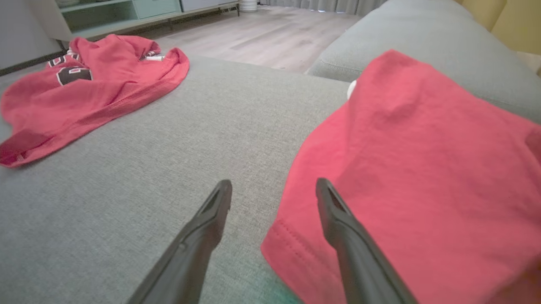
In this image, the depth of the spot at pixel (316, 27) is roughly 90.0 inches.
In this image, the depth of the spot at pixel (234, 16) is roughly 106.0 inches.
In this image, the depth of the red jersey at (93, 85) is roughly 9.6 inches.
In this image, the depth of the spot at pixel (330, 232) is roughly 3.3 inches.
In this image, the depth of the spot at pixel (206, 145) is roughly 7.7 inches.
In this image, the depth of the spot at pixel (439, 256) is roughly 3.7 inches.
